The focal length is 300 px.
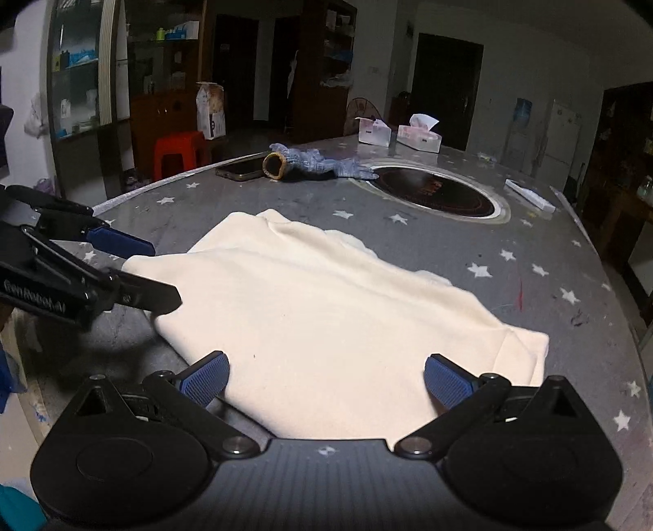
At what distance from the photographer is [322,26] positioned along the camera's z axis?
2764mm

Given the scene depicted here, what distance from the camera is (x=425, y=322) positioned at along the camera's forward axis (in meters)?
0.18

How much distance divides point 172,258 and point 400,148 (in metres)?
0.74

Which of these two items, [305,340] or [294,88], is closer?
[305,340]

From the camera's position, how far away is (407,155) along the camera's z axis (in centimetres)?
70.2

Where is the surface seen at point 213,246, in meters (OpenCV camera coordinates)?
(-0.092, -0.030, 0.233)

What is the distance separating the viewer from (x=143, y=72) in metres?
1.51

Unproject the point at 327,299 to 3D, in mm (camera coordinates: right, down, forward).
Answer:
(1, 11, 196)

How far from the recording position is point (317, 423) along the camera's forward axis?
114 mm

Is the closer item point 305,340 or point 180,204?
point 305,340

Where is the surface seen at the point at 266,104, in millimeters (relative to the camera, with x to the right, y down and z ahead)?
(-972, -2892, 4251)

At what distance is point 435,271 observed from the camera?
0.27 m

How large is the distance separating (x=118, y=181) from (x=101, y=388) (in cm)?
191.8

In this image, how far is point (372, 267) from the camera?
228 millimetres

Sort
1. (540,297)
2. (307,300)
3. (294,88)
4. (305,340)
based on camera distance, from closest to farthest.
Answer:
1. (305,340)
2. (307,300)
3. (540,297)
4. (294,88)

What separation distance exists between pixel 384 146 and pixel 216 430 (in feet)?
2.71

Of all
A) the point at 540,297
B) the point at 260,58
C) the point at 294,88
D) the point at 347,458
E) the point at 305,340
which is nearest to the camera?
the point at 347,458

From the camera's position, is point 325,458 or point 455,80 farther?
point 455,80

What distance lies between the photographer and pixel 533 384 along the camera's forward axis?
0.15 m

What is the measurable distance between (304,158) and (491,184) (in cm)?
44.5

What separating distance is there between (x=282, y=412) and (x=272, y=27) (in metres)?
5.41

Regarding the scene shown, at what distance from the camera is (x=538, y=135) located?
328.8 cm

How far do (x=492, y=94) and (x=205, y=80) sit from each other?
402.9 centimetres
